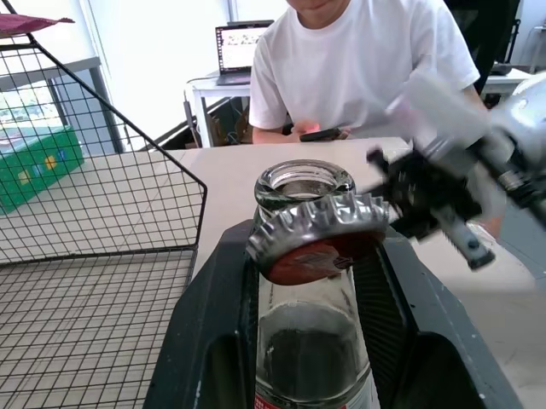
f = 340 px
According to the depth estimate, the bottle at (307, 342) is 3.7 inches from the camera.
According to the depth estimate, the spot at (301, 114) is 31.6 inches from the camera.
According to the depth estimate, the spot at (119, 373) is 9.1 inches from the camera.
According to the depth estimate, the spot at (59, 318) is 11.1 inches from the camera.
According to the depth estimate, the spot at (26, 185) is 18.7 inches from the camera.
